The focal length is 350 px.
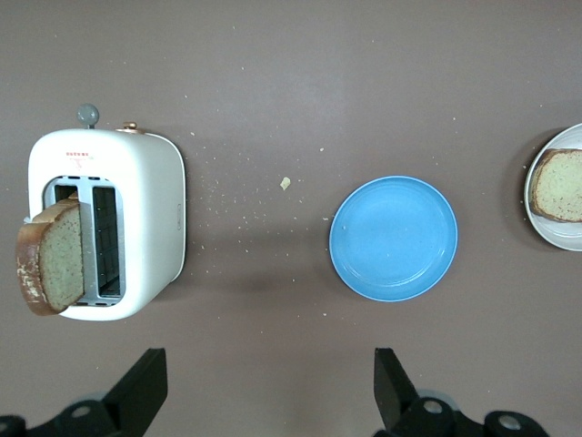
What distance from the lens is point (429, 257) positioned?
22.19 inches

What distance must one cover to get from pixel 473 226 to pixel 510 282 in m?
0.120

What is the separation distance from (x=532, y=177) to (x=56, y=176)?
2.104 feet

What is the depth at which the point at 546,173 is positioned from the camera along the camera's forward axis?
526 mm

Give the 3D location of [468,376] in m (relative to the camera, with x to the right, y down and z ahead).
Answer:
(0.306, 0.269, 0.611)

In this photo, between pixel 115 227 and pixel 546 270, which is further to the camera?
pixel 546 270

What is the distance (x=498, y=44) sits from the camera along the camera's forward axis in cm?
51.3

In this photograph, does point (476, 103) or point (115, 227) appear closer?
point (115, 227)

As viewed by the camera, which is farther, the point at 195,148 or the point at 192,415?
the point at 192,415

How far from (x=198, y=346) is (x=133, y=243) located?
27.4 centimetres

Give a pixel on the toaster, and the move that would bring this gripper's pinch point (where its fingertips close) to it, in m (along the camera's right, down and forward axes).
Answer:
(137, 209), offset (-0.163, -0.076, 0.226)

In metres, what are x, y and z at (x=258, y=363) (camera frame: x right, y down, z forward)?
(-0.060, 0.242, 0.602)

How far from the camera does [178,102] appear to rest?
52.2cm

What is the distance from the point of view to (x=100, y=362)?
0.598 meters

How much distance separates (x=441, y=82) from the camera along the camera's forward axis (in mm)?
522

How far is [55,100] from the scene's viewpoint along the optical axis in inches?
20.44

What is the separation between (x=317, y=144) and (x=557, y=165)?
362 mm

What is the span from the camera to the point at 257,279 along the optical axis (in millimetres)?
574
